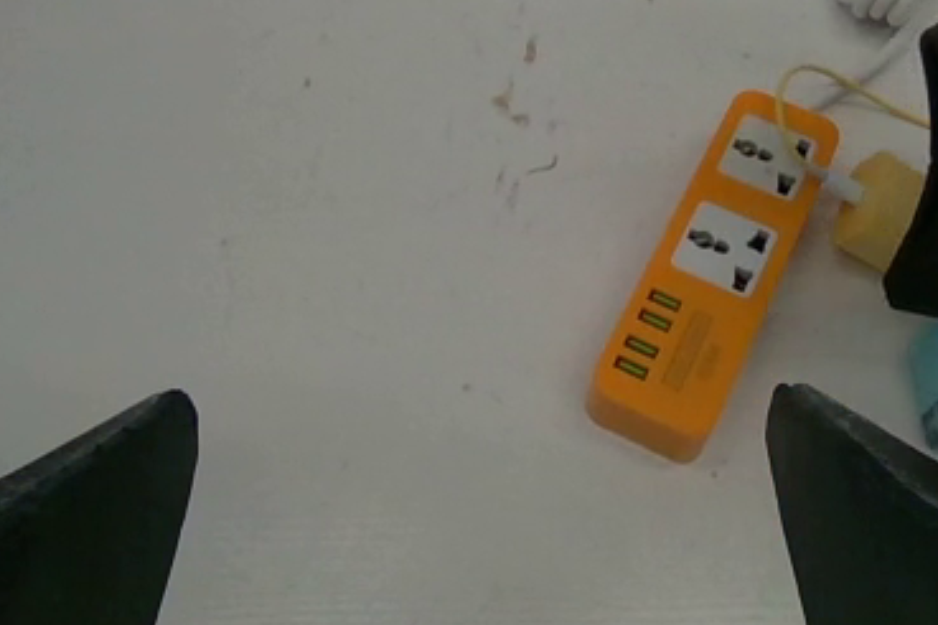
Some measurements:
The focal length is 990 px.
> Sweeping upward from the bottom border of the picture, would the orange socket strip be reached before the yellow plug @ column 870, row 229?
yes
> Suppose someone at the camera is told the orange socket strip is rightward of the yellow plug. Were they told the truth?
no
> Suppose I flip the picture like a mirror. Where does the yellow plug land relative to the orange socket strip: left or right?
left
